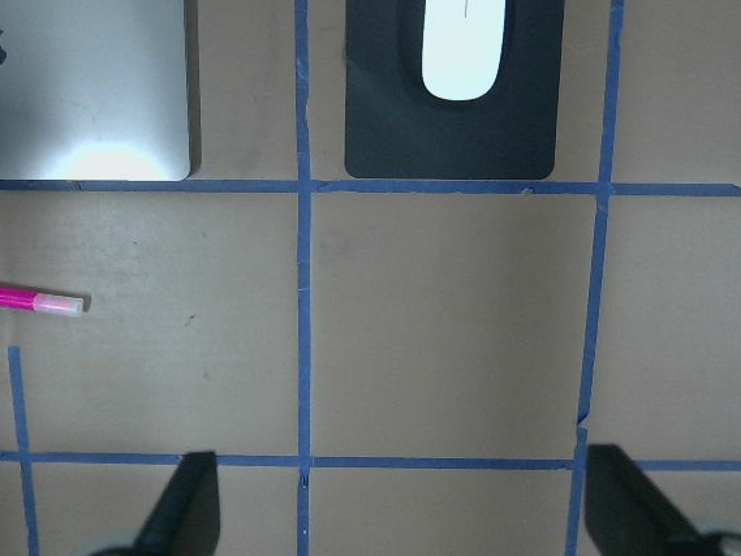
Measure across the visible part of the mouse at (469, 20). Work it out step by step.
Physical size ≈ 5.8 cm
Endpoints: (425, 18), (504, 23)
Apparent size = √((504 - 425)² + (23 - 18)²) = 79 px
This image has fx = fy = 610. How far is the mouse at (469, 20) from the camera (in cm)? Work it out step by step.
Distance = focal length · physical size / apparent size = 610 · 5.8 / 79 = 44.8 cm
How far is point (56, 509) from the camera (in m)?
0.54
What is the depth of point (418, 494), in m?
0.53
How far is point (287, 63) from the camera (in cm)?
46.7
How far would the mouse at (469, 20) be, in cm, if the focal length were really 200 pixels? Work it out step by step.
Distance = focal length · physical size / apparent size = 200 · 5.8 / 79 = 14.7 cm
